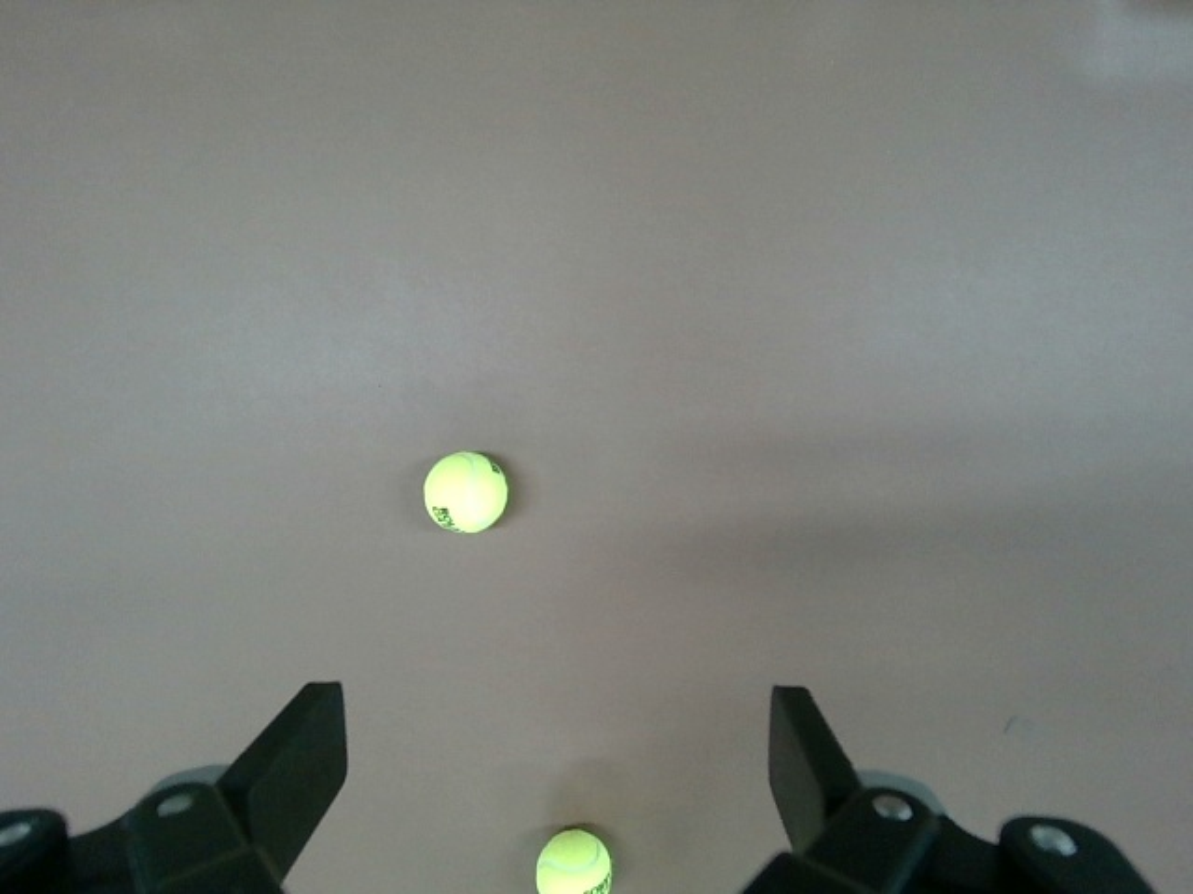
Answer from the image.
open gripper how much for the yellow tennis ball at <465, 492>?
~6.5 cm
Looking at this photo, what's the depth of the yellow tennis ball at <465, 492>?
~58.2 cm
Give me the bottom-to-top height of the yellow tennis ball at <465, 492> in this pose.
~5.7 cm
